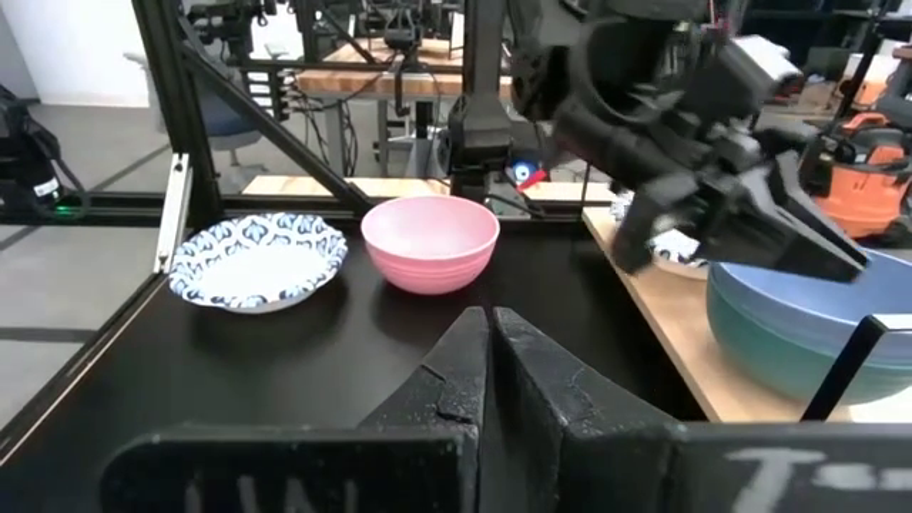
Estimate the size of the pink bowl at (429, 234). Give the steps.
True span ≈ 12.6 cm
Edges: (366, 245), (493, 245)
Apparent span = 493 - 366 = 127 px
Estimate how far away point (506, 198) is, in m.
0.65
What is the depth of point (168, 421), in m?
0.36
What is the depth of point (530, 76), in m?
0.36
